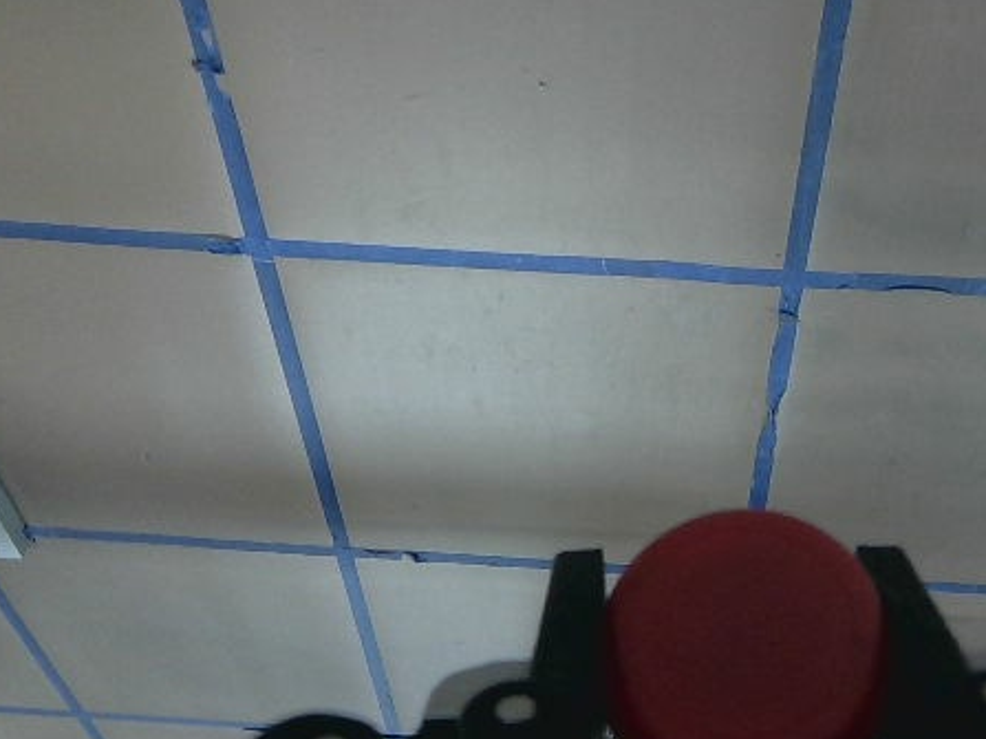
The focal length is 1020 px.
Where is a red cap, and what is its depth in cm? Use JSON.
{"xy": [742, 616], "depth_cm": 12.8}
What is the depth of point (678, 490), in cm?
55.6
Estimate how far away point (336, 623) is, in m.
0.661
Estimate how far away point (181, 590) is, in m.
0.644
